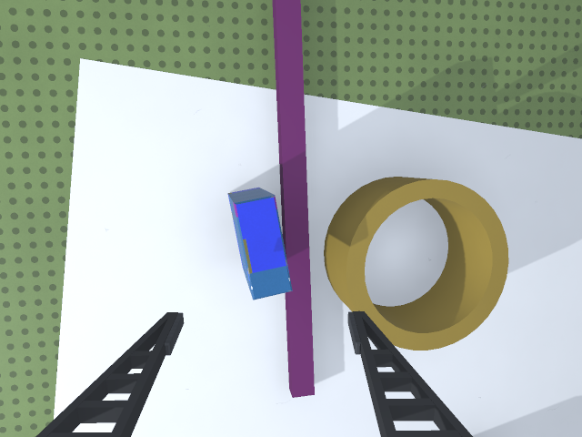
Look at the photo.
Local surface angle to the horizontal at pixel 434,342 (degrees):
0
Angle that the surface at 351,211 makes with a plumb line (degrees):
0
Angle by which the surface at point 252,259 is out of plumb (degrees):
90
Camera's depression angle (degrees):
77
